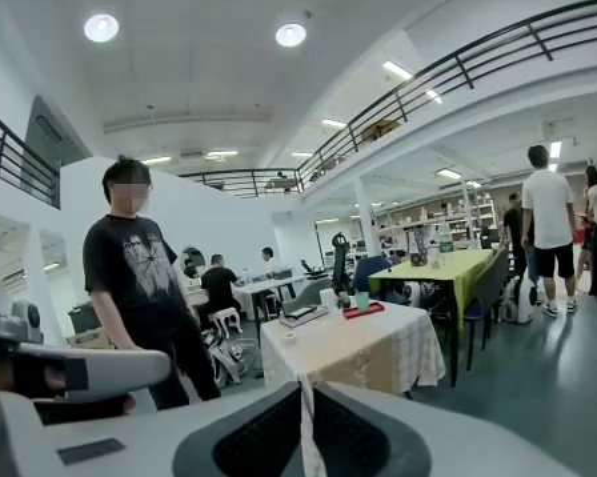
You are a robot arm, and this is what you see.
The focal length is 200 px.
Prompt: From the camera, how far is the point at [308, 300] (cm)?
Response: 145.4

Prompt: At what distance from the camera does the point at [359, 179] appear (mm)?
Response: 4280

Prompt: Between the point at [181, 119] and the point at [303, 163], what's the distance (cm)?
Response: 360.3

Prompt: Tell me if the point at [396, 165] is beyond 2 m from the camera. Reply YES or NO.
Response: YES

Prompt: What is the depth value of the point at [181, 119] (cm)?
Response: 474.1

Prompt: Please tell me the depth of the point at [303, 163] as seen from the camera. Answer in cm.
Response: 625.4

